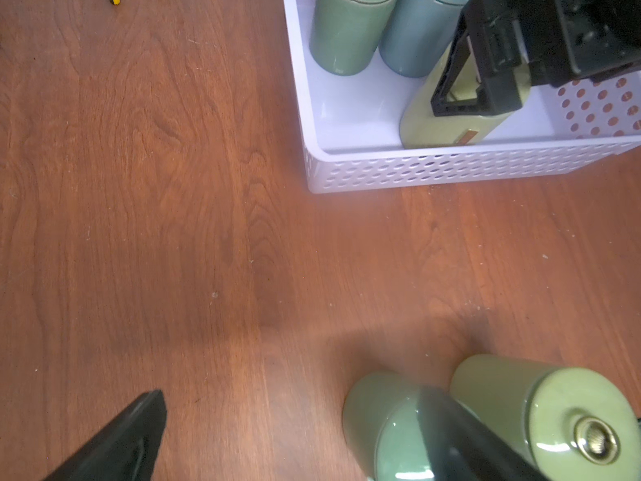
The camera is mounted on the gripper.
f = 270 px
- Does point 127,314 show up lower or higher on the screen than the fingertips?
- Higher.
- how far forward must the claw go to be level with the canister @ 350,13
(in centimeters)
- About 25.7 cm.
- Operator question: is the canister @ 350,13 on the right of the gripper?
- Yes.
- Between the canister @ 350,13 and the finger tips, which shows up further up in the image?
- The canister @ 350,13.
